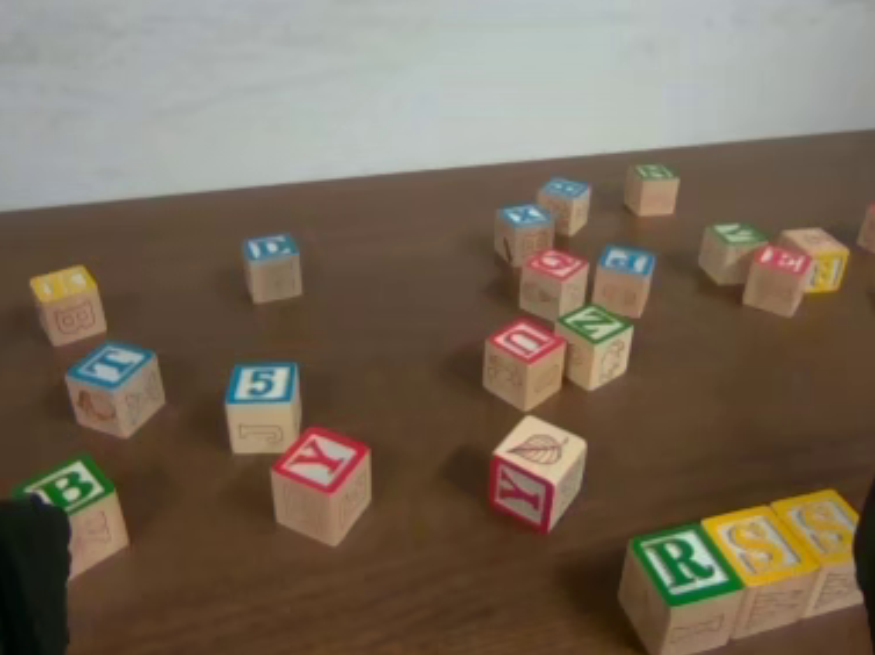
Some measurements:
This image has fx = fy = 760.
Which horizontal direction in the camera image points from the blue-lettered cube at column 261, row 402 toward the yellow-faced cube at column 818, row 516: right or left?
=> right
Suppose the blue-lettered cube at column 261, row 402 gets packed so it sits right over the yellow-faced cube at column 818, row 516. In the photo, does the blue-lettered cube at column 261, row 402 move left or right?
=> right
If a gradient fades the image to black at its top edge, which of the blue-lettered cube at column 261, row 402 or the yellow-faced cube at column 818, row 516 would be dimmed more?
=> the blue-lettered cube
